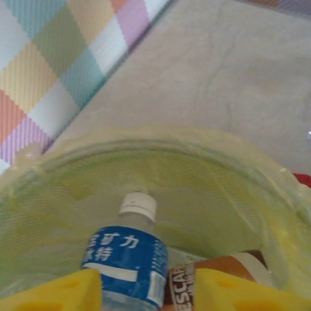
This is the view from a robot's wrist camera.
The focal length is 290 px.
how much the gripper must go left-right, up-down and front-back for touching the brown Nescafe bottle at column 182, row 297 in inches?
1.1 inches to the right, 4.1 inches down, 3.3 inches forward.
Relative to my gripper, is the blue-labelled bottle at column 127, row 265 on the left or the right?
Left.
Checking: how far is the blue-labelled bottle at column 127, row 265 from my camera right now in inches?
About 7.4 inches.
